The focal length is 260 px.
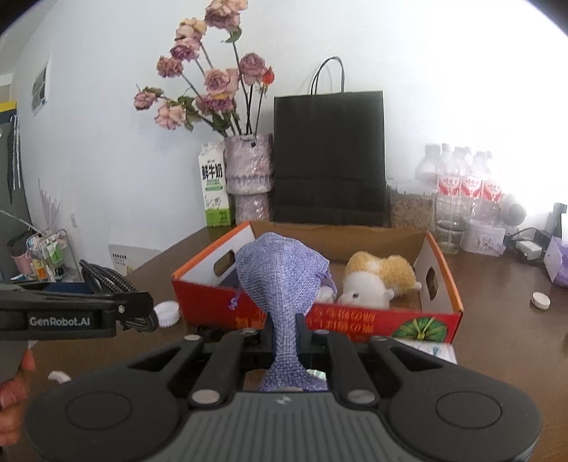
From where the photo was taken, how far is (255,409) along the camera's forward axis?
0.051 meters

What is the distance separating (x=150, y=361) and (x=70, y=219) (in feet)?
5.769

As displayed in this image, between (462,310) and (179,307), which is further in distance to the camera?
(179,307)

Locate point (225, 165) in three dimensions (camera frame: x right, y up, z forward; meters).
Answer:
(-0.158, 0.240, 0.660)

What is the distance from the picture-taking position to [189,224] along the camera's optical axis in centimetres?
89.3

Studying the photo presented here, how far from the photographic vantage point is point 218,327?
0.303 meters

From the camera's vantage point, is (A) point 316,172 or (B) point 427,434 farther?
(A) point 316,172

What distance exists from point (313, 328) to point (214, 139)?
682mm

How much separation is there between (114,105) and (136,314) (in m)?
1.119

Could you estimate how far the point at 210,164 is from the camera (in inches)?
25.98

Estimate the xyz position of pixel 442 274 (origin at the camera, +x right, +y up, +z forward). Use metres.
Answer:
(0.195, -0.022, 0.286)

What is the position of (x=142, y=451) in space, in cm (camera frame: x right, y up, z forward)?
(-2.7, -3.6, 3.4)

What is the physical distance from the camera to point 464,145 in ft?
1.634

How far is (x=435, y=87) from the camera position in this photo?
46.6 cm

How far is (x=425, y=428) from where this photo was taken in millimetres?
40

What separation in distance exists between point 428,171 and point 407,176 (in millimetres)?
59

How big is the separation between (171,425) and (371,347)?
0.066m

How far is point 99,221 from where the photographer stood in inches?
43.66

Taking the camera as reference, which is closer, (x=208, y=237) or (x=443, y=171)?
(x=443, y=171)

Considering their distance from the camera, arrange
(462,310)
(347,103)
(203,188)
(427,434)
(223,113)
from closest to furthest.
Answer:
(427,434) → (462,310) → (347,103) → (223,113) → (203,188)

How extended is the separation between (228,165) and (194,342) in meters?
0.608

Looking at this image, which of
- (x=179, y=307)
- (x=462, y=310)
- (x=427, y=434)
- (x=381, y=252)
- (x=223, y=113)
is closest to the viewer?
(x=427, y=434)

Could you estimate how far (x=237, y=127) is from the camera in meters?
0.564
